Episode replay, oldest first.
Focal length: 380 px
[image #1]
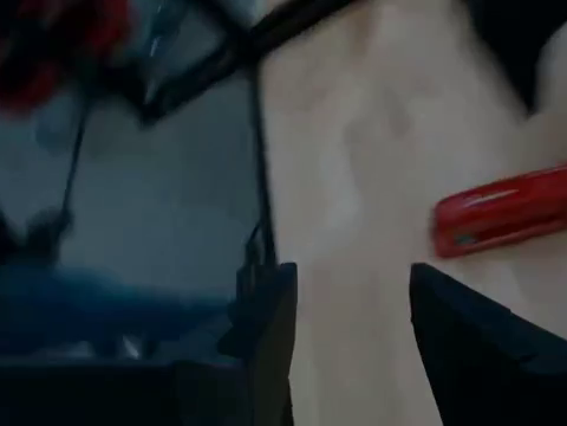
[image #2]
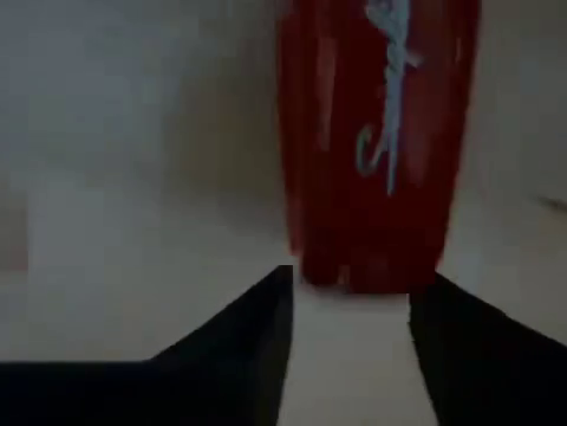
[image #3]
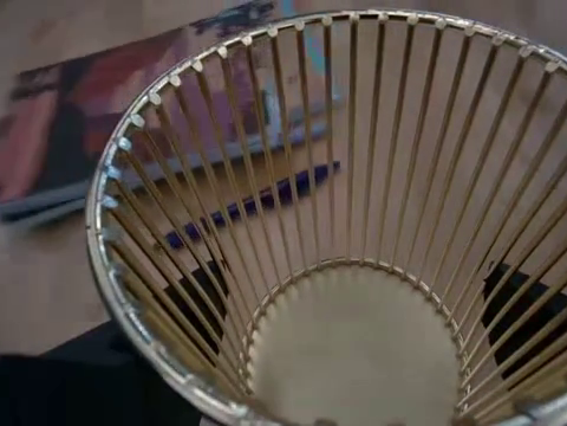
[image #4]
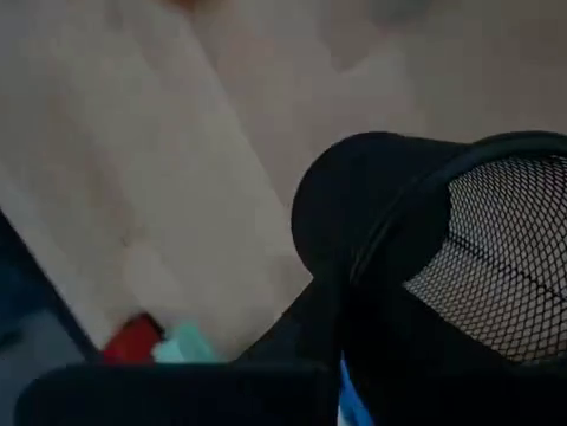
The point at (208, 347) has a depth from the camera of 0.36 m.
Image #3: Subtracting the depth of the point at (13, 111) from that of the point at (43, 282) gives -0.05 m.
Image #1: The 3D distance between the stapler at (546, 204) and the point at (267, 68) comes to 0.49 m.
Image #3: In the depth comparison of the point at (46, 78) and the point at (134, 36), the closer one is the point at (46, 78).
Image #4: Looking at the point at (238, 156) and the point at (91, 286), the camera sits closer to the point at (238, 156).
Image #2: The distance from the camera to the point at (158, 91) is 0.12 m.
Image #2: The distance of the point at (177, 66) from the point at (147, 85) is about 0.01 m.
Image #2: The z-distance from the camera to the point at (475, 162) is 0.12 m.
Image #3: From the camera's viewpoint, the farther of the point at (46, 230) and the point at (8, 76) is the point at (8, 76).
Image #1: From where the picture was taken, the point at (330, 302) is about 0.41 m away.
